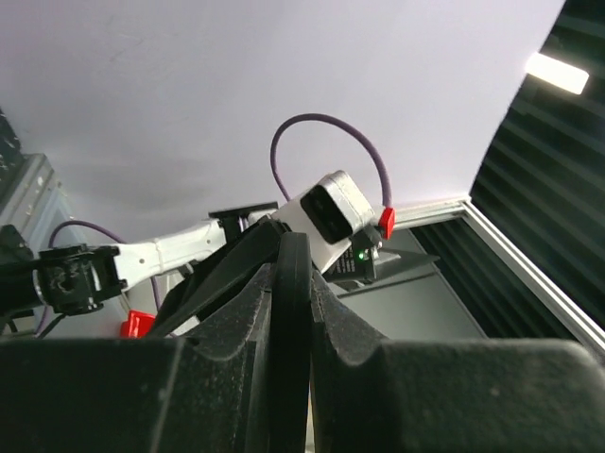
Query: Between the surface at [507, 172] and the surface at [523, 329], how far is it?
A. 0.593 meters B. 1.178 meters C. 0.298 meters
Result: B
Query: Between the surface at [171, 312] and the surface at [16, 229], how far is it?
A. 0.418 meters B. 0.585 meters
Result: A
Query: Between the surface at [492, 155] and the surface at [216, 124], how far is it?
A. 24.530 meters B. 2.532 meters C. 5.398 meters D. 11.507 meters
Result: B
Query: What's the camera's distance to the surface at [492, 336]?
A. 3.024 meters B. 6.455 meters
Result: A
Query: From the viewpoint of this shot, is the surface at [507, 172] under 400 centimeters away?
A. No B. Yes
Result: B
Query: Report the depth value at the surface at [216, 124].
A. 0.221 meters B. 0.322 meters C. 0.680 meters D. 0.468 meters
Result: C
